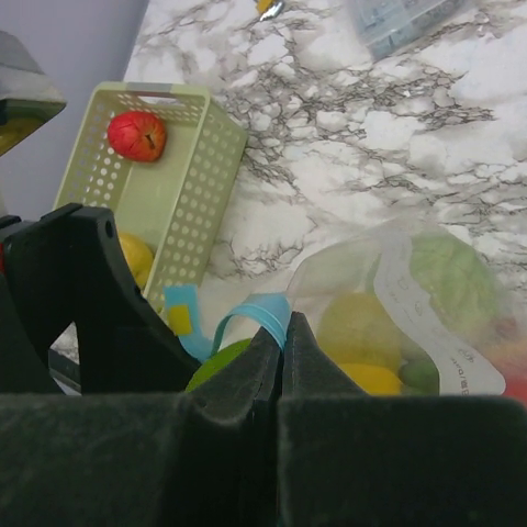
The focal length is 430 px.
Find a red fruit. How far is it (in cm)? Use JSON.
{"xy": [135, 132], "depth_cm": 52.7}
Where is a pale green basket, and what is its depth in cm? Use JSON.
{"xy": [160, 189], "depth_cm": 56.5}
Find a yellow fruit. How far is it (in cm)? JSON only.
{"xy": [138, 255], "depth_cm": 50.5}
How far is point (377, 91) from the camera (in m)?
0.44
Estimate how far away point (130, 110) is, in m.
0.56
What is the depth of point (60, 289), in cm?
17.1
